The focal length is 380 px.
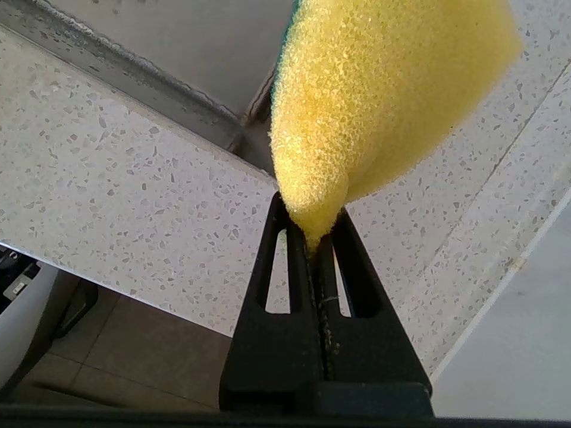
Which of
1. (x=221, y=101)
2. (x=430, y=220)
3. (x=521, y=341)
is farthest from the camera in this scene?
(x=221, y=101)

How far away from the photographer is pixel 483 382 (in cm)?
21.8

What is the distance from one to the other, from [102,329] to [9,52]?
47.85 inches

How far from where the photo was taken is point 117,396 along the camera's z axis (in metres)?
1.270

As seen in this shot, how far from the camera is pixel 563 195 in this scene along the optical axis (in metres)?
0.219

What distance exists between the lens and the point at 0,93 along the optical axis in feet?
0.597

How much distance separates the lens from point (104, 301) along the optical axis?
1192 mm

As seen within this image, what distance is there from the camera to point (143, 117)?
201 millimetres

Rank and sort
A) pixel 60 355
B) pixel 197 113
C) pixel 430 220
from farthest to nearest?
pixel 60 355 → pixel 197 113 → pixel 430 220

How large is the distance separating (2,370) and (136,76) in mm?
923

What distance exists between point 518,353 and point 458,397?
0.145ft

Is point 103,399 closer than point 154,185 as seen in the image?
No

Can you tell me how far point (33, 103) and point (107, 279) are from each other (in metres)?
0.102

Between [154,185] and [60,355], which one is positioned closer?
[154,185]

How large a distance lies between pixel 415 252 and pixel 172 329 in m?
1.160

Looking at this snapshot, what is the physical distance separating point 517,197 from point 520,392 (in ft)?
0.356

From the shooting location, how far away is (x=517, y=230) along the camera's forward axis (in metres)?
0.227

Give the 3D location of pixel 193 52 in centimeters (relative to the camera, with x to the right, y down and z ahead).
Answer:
(-9.1, -16.0, 37.4)

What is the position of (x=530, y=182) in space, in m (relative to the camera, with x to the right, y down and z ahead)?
(0.144, -0.019, 0.230)

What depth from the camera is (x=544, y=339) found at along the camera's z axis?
0.200 meters

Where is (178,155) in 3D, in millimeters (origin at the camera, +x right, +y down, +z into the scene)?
(-59, -32, 210)

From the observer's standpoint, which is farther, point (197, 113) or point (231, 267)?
point (197, 113)

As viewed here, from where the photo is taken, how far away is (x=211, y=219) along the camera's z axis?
0.225 m
